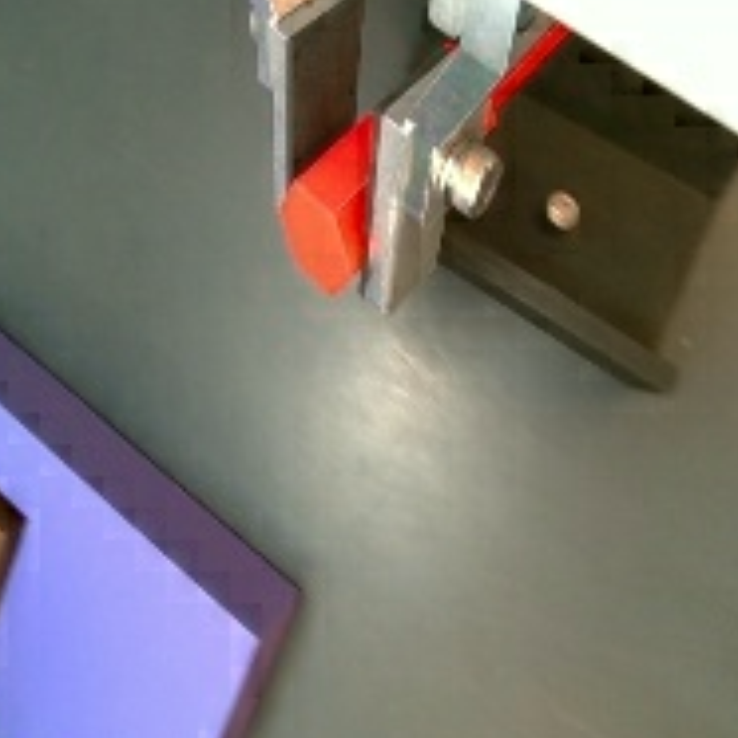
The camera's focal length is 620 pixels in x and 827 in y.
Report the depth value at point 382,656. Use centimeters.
26.0 centimetres
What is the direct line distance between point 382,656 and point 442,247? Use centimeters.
13.1 centimetres
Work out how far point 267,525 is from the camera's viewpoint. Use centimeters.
27.0 centimetres
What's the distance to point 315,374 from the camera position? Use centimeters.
26.6 centimetres
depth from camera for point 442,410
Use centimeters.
25.6 centimetres
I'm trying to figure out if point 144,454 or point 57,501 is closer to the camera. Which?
point 57,501
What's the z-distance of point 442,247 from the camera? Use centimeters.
20.9 centimetres
